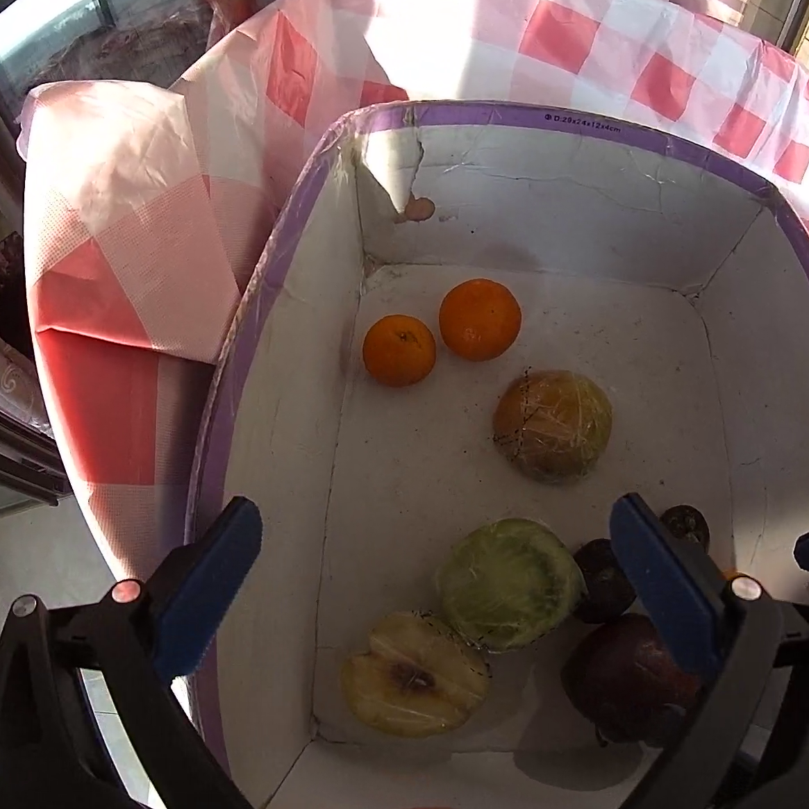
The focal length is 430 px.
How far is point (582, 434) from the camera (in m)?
0.20
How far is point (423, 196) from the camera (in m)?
0.23
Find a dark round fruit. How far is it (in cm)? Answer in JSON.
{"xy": [683, 521], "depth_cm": 19.2}
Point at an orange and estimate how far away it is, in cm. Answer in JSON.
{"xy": [479, 314], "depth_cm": 22.1}
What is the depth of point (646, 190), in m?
0.21
